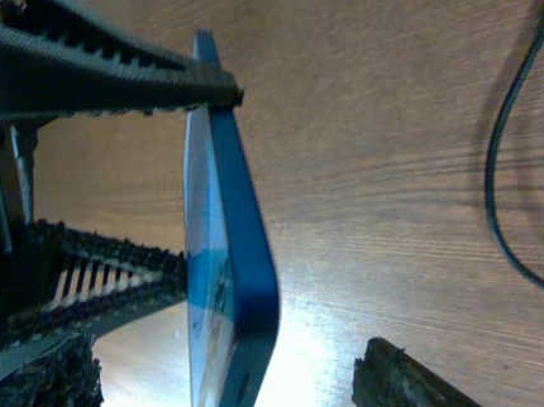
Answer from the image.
Prompt: the move, not forward, that aims the claw at the phone at (232,309), in centimetres?
Response: 0.1 to the right and 3.1 up

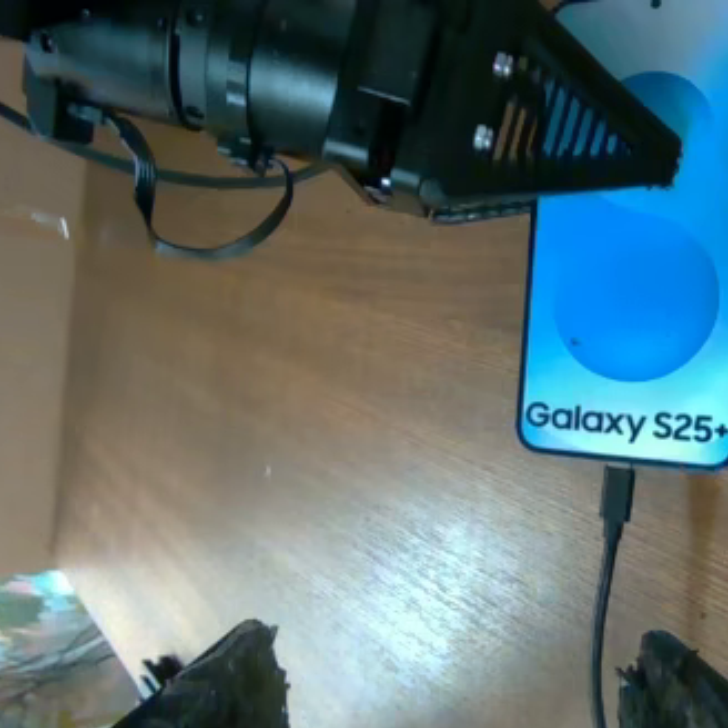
Prompt: the move, not forward, that aims the claw at the phone at (640,251), in centimetres?
Response: 6.0 to the right and 1.5 up

